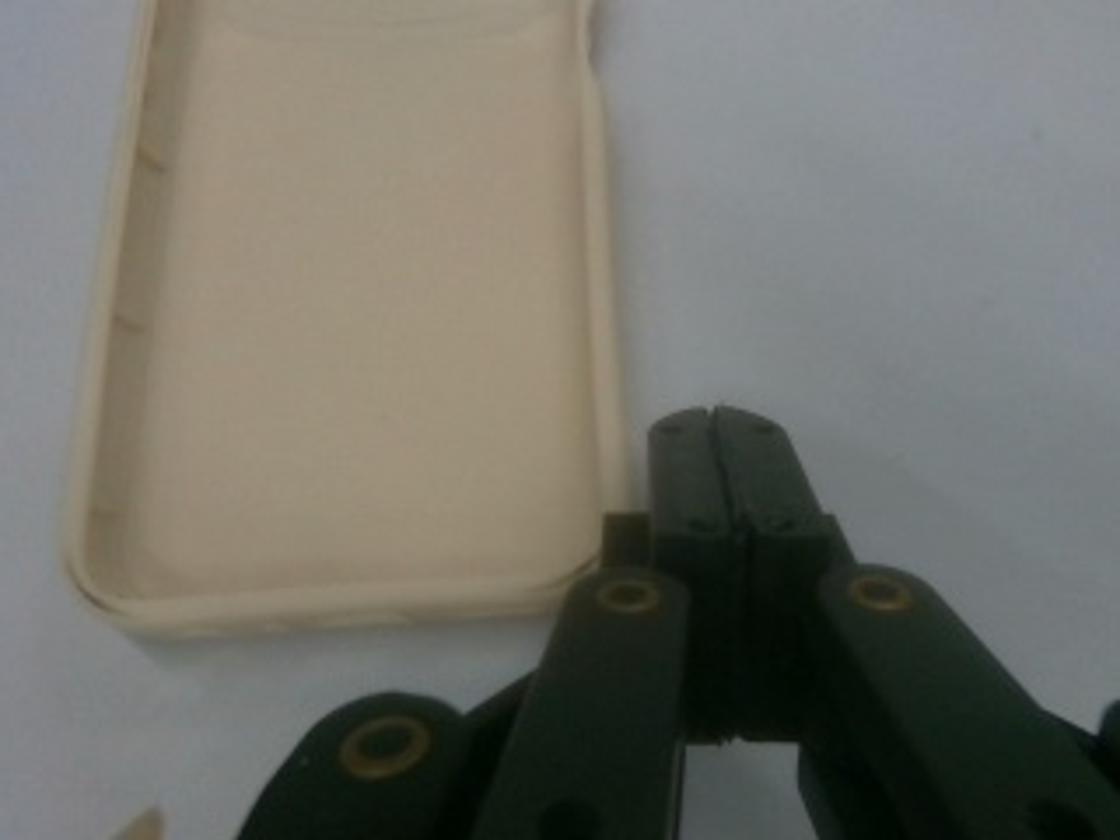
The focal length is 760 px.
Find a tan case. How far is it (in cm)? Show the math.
Location: (351, 460)
Edges: (92, 316), (610, 316)
Apparent size = 610 - 92 = 518 px
Actual size ≈ 9.0 cm
Depth = focal length * actual size / apparent size = 760 * 9.0 / 518 = 13.2 cm
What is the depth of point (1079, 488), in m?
0.123
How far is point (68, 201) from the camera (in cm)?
13.8
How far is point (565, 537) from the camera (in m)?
0.101
